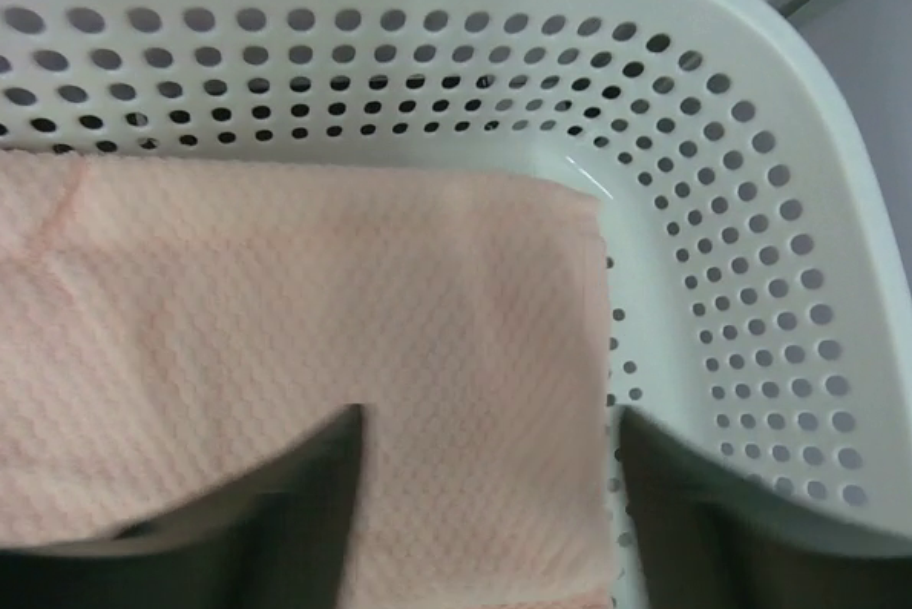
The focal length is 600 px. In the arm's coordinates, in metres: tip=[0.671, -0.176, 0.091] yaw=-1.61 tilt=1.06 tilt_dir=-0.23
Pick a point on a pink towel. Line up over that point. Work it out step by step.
Pink towel: pixel (195, 307)
Spot straight below the gripper: (447, 423)
Error right in the image ≈ -0.074 m
Error up in the image ≈ 0.033 m
Image right, in the arm's axes = (cos(yaw), sin(yaw)) = (cos(-1.61), sin(-1.61)) = (-0.039, -0.999)
Image up, in the arm's axes = (-sin(yaw), cos(yaw)) = (0.999, -0.039)
Move = error right × image right + error up × image up = -0.074 × (-0.039, -0.999) + 0.033 × (0.999, -0.039) = (0.036, 0.073) m
Target = tip + move = (0.671, -0.176) + (0.036, 0.073) = (0.707, -0.103) m
Distance to move = √(0.036² + 0.073²) = 0.081 m
Already lined up (within 0.02 m)? 0.081 ≥ 0.02, so no
